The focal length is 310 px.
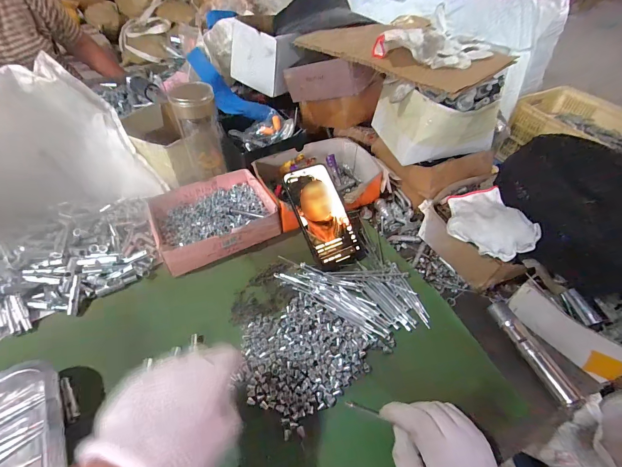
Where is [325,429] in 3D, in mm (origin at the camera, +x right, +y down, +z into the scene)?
(15, 200, 317)

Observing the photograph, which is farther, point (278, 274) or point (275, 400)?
point (278, 274)

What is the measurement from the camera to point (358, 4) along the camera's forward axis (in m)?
1.220

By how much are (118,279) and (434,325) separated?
429 millimetres

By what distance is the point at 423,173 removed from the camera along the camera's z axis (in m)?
0.472

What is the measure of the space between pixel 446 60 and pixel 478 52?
78 millimetres

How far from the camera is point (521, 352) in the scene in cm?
36.2

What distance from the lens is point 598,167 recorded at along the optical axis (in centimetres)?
36.1

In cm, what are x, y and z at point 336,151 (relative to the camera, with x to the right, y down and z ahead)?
(4.9, -16.2, 60.9)

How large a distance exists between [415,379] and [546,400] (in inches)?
5.47

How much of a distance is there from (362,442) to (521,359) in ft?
0.691

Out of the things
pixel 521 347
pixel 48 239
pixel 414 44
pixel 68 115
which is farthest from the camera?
pixel 68 115

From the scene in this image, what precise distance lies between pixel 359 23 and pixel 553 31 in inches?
47.38

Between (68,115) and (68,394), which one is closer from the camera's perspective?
(68,394)

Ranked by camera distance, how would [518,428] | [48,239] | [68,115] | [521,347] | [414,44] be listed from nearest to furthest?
[518,428] < [521,347] < [414,44] < [48,239] < [68,115]

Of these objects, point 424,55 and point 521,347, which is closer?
point 521,347

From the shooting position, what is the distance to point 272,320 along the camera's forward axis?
40.1 centimetres

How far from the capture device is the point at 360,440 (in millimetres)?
309

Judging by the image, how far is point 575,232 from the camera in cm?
40.6

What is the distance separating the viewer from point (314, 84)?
51.8 cm

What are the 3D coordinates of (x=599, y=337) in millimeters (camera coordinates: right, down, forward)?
(304, 110, 328)

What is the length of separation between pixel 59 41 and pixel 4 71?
0.964 m

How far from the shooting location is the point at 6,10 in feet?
3.184
